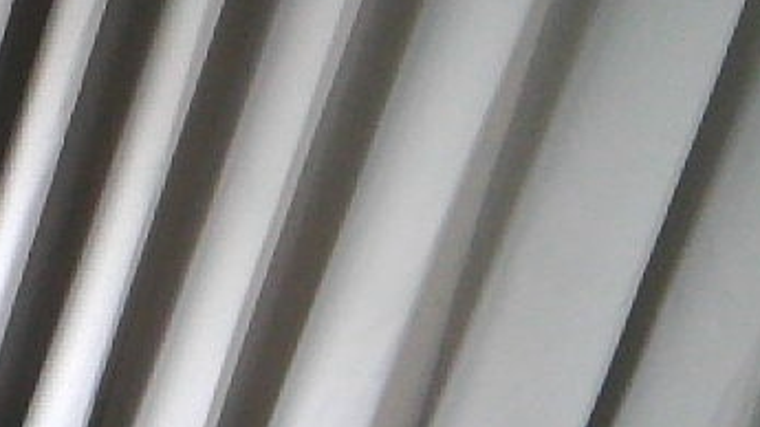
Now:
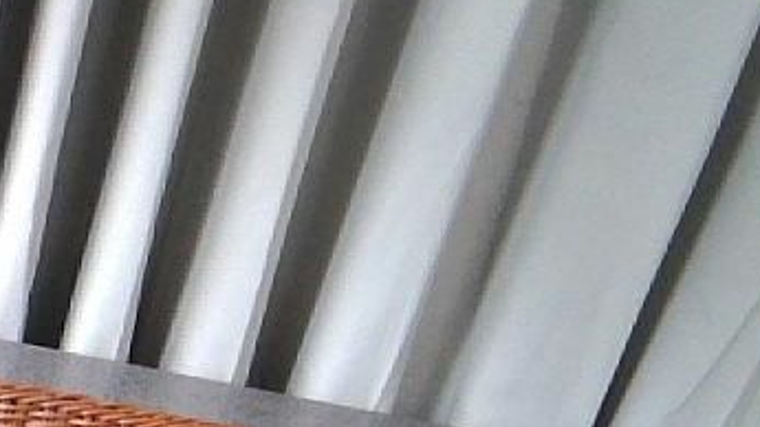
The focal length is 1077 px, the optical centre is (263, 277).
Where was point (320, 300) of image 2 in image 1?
out of view
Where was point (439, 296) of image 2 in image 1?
out of view
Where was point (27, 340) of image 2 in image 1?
out of view
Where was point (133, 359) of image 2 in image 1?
out of view
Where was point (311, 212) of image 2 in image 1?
[247, 394]
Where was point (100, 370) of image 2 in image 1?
out of view
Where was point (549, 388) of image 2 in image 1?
out of view
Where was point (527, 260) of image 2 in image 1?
out of view
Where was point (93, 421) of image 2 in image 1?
out of view
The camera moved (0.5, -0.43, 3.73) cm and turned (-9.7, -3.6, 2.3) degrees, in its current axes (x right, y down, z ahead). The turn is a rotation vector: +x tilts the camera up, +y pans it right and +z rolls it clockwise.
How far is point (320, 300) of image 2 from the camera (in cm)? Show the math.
Same point in image 1: out of view, so can't triangulate
Estimated depth: about 84.7 cm
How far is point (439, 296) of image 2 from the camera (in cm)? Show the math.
Same point in image 1: out of view, so can't triangulate
Estimated depth: about 84.6 cm
